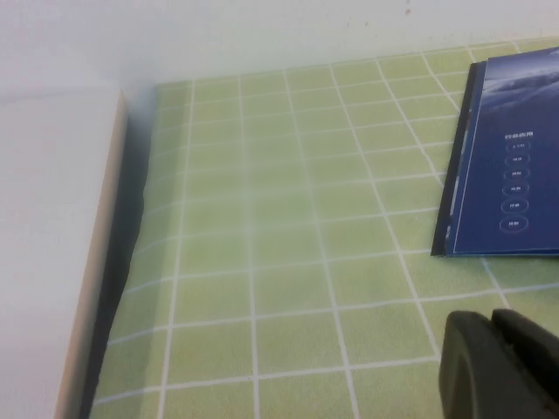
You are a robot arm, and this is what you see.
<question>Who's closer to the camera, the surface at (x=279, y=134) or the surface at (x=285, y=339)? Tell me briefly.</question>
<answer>Looks like the surface at (x=285, y=339).</answer>
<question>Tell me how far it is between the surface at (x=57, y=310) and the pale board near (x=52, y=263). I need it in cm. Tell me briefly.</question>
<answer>Best guess: 4.7 cm.</answer>
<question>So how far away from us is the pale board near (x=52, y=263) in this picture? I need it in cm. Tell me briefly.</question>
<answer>Roughly 36.8 cm.</answer>
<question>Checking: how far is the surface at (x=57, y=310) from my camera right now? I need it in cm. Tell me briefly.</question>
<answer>33.4 cm from the camera.</answer>
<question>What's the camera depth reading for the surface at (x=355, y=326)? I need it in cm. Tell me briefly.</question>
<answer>Around 30.9 cm.</answer>
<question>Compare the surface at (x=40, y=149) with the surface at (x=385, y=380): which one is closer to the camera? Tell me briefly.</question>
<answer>It looks like the surface at (x=385, y=380) is nearer.</answer>
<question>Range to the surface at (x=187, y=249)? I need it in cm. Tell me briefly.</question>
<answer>I'd estimate 36.9 cm.</answer>
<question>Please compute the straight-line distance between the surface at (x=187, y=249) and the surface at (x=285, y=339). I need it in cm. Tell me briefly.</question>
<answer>That's roughly 10.5 cm.</answer>
